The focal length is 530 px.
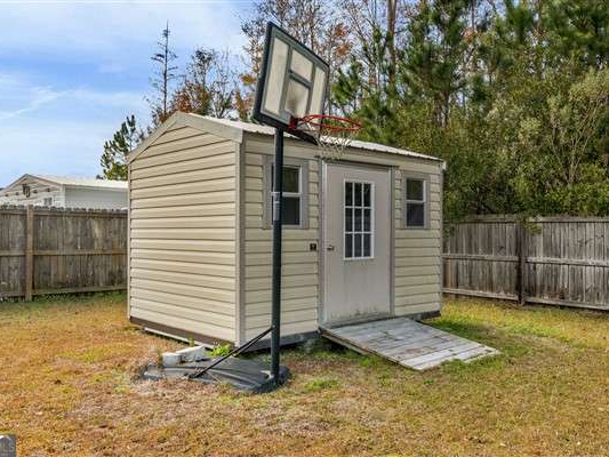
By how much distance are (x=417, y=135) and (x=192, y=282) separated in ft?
19.6

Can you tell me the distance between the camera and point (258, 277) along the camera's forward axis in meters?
5.40

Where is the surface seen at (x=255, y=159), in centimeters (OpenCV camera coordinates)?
(-50, -71, 541)

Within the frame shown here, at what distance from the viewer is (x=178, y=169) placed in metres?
6.16

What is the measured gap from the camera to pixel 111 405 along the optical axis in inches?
155

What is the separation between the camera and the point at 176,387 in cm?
434

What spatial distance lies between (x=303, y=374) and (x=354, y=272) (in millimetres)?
1706

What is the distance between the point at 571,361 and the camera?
215 inches

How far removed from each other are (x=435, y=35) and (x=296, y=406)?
943cm

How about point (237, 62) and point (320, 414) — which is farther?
point (237, 62)

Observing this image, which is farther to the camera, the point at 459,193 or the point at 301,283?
the point at 459,193

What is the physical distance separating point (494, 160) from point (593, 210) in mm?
2035

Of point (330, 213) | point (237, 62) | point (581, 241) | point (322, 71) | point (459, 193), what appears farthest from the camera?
point (237, 62)

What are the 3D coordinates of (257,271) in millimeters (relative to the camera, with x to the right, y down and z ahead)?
(-479, 437, 5395)

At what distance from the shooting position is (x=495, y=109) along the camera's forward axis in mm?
10804

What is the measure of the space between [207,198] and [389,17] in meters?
11.7

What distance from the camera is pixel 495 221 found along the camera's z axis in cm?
962

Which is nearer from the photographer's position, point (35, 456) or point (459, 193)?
point (35, 456)

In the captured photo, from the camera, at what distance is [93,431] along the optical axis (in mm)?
3415

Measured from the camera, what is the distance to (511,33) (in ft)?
36.5

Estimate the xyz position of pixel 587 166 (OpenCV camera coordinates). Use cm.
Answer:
(502, -110, 954)

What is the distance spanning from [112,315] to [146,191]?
96.0 inches

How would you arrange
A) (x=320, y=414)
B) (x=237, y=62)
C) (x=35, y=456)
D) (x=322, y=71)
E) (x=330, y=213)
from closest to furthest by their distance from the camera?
(x=35, y=456) → (x=320, y=414) → (x=322, y=71) → (x=330, y=213) → (x=237, y=62)
